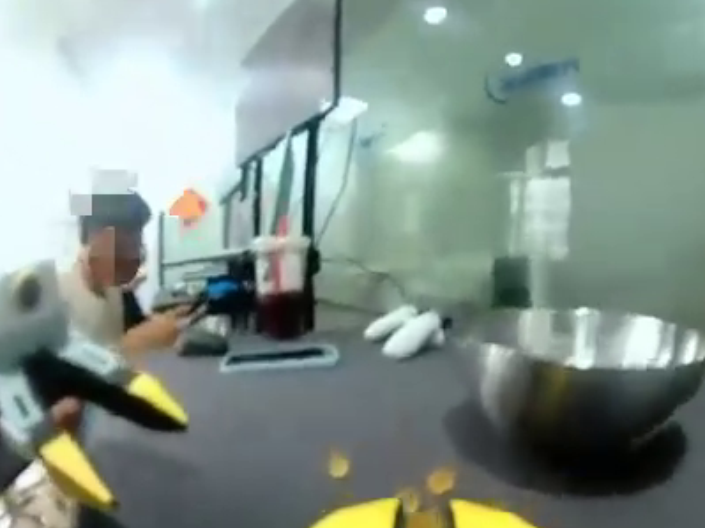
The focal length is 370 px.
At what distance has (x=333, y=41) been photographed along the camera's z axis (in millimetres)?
658

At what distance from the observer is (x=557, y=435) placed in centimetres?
17.2

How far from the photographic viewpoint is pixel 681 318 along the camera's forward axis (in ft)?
1.366

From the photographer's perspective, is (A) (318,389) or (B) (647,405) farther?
(A) (318,389)

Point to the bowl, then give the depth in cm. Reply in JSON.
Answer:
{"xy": [596, 368], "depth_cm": 14.4}

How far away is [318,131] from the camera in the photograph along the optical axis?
98.2 centimetres

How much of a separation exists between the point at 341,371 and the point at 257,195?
104.1 cm

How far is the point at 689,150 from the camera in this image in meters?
0.393

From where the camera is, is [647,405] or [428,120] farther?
[428,120]

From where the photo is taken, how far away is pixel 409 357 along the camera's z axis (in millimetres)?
518

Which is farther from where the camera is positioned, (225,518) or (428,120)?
(428,120)

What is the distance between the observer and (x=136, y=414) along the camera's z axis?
0.652ft

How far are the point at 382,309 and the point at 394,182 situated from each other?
410mm

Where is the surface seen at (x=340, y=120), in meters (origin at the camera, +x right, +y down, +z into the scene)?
(-0.069, -0.587, 1.451)

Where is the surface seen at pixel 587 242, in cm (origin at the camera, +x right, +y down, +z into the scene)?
(42.5, -5.5, 58.8)

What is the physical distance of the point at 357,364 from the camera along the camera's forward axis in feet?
1.621

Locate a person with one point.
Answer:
(110, 267)

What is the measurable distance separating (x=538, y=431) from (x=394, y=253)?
0.962 meters

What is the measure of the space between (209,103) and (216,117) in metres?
0.178
